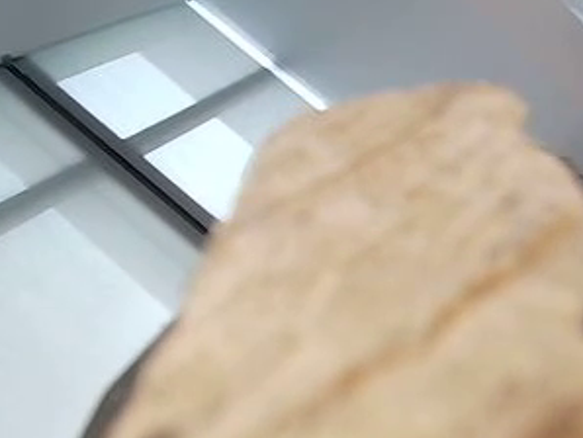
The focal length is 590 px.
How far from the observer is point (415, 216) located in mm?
75

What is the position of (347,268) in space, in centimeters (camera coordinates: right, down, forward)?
(0.7, 0.6, 7.2)

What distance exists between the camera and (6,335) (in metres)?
1.99

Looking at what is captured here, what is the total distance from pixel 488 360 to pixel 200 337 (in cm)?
3.3

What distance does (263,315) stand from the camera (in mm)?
71

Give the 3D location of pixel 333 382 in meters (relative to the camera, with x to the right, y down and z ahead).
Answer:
(0.004, 0.017, 0.062)

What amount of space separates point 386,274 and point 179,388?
2.6 centimetres

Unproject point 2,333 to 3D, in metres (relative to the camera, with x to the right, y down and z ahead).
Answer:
(-0.869, 0.347, 1.989)

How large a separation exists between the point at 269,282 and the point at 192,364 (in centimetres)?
1.3

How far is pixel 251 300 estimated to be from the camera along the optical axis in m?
0.07

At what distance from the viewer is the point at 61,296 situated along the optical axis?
6.931 feet

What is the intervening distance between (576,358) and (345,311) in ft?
0.08

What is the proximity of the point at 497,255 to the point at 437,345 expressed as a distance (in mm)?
15

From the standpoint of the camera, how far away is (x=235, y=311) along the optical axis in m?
0.07

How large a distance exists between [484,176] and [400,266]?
1.9 centimetres

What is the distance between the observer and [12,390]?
1913 millimetres

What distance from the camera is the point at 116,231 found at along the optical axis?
2.30 m

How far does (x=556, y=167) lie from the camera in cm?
7.8
